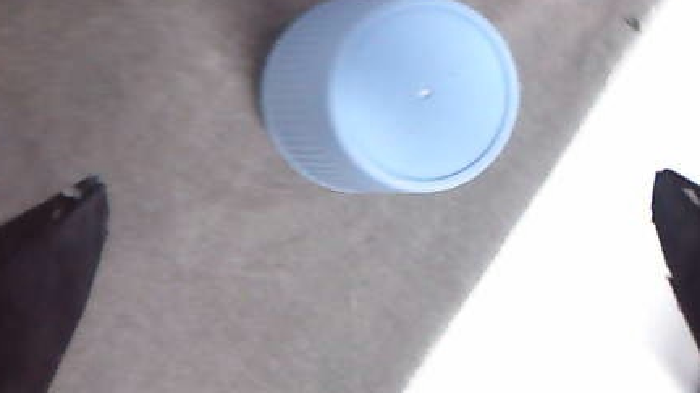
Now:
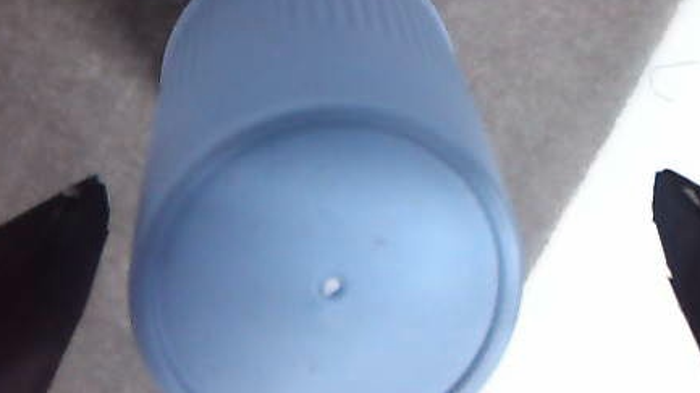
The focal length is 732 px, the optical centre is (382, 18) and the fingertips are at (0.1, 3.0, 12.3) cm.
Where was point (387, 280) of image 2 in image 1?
[452, 93]
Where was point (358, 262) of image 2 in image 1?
[438, 81]
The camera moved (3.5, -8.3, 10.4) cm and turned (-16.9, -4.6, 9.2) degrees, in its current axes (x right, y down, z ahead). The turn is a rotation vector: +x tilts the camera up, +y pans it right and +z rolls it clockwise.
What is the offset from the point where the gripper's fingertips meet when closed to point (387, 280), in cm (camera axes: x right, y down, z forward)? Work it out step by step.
Same point in image 1: (452, 93)
Lens distortion: small
Without the rotation = (452, 93) rotated by (16.9, 4.6, -9.2) degrees = (507, -142)
Disparity in y = -142 - 280 = -422 px
Pixels from centre = -142 - 18 = -160 px
Depth = (focal length * move down - pixels from centre * move ahead) / disparity = (732 * (-8.3) - (-160) * 10.4) / (-422) = (-6075.6 - (-1664)) / (-422) = -4411.6 / (-422) = 10.5 cm
Right of the camera = (x - centre x) * depth / focal length = (387 - 382) * 10.5 / 732 = 0.1 cm
Down from the camera = (y - centre y) * depth / focal length = (280 - 18) * 10.5 / 732 = 3.8 cm
Offset = (right, down, depth) - fingertips = (0.1, 3.8, 10.5) - (0.1, 3.0, 12.3) = (0.0, 0.8, -1.8) cm
If I closed now, would that point be between the fingertips? yes
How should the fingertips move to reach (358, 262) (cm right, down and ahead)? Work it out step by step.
Same point in image 1: (438, 81)
Lens distortion: small
Without the rotation = (438, 81) rotated by (16.9, 4.6, -9.2) degrees = (491, -152)
Disparity in y = -152 - 262 = -414 px
Pixels from centre = -152 - 18 = -170 px
Depth = (focal length * move down - pixels from centre * move ahead) / disparity = (732 * (-8.3) - (-170) * 10.4) / (-414) = (-6075.6 - (-1768)) / (-414) = -4307.6 / (-414) = 10.4 cm
Right of the camera = (x - centre x) * depth / focal length = (358 - 382) * 10.4 / 732 = -0.3 cm
Down from the camera = (y - centre y) * depth / focal length = (262 - 18) * 10.4 / 732 = 3.5 cm
Offset = (right, down, depth) - fingertips = (-0.3, 3.5, 10.4) - (0.1, 3.0, 12.3) = (-0.4, 0.5, -1.9) cm
If I closed now, would that point be between the fingertips? yes
